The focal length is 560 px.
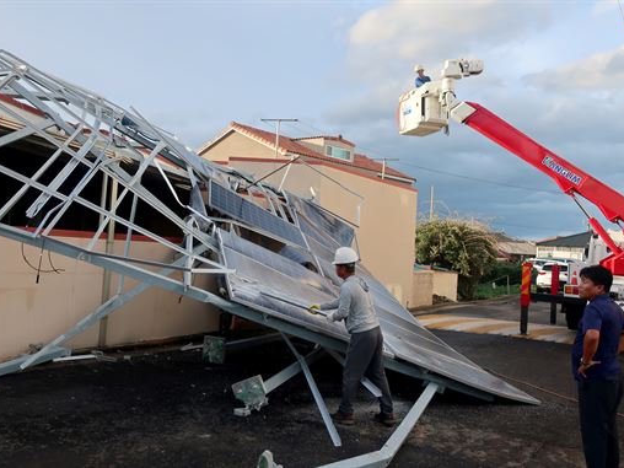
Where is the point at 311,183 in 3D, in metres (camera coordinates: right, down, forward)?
(-0.02, -1.21, 13.39)

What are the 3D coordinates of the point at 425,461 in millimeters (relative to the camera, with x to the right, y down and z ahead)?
(954, 1917, 4748)

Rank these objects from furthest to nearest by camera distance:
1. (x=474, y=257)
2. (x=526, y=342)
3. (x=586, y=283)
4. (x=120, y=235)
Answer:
(x=474, y=257) → (x=526, y=342) → (x=120, y=235) → (x=586, y=283)

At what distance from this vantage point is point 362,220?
14785 millimetres

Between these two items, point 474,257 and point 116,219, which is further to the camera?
point 474,257

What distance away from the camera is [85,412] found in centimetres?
534

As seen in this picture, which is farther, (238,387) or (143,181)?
(143,181)

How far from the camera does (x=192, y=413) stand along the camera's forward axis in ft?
18.3

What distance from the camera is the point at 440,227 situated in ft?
75.6

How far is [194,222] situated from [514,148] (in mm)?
6475

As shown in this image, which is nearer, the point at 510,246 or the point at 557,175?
the point at 557,175

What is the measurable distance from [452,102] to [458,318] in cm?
737

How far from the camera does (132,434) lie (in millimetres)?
4856

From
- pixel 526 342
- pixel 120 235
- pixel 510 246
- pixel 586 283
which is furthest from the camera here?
pixel 510 246

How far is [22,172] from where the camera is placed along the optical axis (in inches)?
345

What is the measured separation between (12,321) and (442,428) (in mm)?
5412

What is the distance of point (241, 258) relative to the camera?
234 inches

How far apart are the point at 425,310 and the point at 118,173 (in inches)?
529

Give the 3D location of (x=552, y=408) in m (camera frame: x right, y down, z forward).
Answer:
(2.75, 2.00, 6.53)

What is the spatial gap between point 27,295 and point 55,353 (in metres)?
0.86

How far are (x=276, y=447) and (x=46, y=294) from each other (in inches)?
172

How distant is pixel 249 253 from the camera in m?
6.35

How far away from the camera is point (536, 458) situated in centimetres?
497
